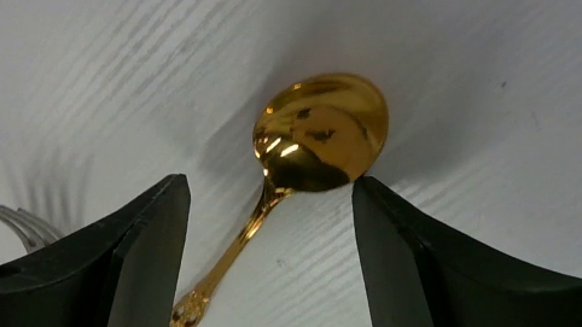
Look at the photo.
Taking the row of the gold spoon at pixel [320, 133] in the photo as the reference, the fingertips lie below it.
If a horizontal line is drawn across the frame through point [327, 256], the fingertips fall above it.
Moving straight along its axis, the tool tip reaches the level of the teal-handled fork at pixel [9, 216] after 10 mm.
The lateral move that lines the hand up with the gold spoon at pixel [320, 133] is 15 mm to the right.
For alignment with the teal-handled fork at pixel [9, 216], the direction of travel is left.
